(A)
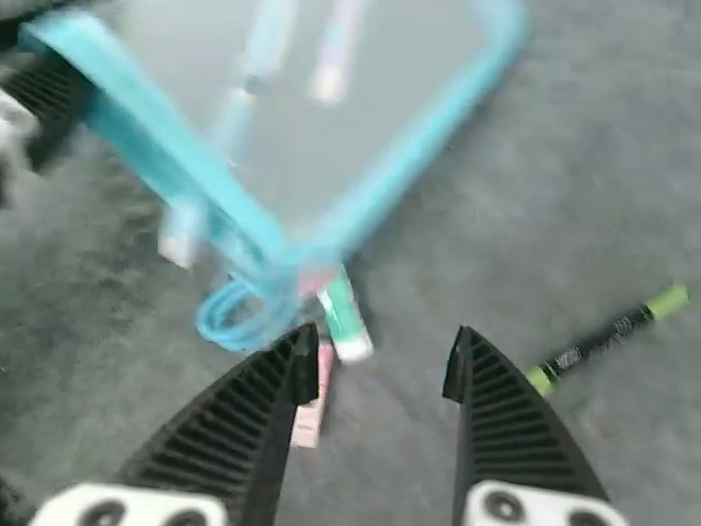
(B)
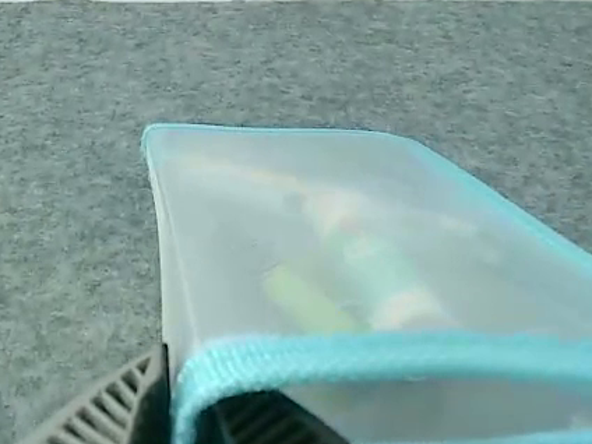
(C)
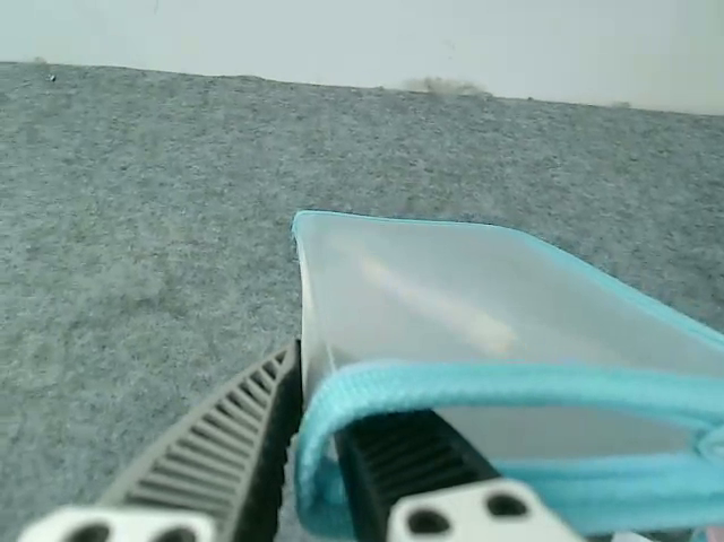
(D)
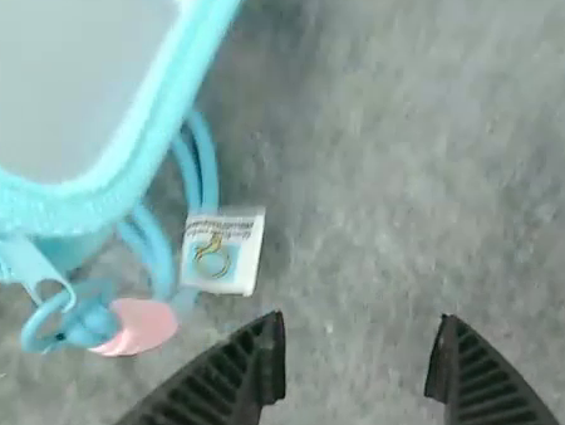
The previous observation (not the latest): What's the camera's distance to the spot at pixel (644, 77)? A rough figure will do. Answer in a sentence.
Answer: The camera is 36 cm from the spot at pixel (644, 77).
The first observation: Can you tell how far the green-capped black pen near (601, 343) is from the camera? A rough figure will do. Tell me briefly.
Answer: Close to 30 cm.
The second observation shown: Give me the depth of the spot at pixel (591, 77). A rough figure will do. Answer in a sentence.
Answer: I'd estimate 32 cm.
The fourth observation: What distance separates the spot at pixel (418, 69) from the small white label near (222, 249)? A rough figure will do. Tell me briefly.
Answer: About 11 cm apart.
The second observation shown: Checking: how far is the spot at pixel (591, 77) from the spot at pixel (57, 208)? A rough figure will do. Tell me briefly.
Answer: ~25 cm
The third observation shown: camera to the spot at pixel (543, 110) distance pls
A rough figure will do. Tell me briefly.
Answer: Estimated at 35 cm.
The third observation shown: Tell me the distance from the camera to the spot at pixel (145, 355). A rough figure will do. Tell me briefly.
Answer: Around 22 cm.
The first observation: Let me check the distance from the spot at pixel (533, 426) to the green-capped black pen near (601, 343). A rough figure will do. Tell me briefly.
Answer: Somewhere around 24 cm.
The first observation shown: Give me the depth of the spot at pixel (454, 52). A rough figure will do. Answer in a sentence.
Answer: Its depth is about 28 cm.
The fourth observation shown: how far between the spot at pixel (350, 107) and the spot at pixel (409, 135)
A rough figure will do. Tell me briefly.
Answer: About 3 cm.
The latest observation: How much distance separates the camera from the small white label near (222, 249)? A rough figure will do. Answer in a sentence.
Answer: It's about 22 cm away.
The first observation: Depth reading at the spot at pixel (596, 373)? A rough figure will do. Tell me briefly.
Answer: 30 cm.
